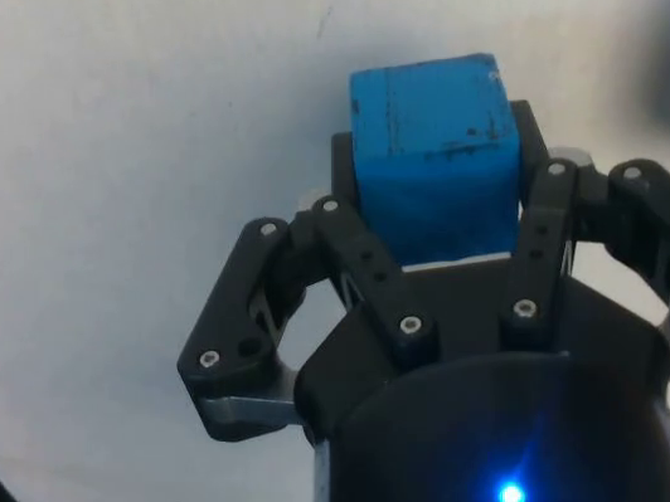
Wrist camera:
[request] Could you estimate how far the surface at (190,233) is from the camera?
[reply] 391 mm.
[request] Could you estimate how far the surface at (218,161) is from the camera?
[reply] 360 mm.
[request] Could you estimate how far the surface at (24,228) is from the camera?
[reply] 392 mm.
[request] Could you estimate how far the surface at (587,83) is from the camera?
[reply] 327 mm.
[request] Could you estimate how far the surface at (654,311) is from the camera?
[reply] 417 mm.
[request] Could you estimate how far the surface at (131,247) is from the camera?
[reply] 398 mm.
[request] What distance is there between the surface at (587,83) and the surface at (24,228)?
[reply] 279 mm.
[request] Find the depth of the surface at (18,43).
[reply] 323 mm.
